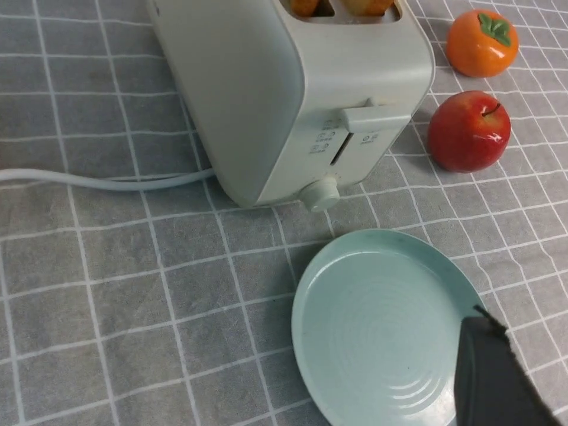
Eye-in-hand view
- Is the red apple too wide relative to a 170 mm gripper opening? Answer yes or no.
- No.
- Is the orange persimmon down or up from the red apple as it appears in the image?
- Up.
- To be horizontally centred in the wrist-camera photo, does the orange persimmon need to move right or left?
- Left.
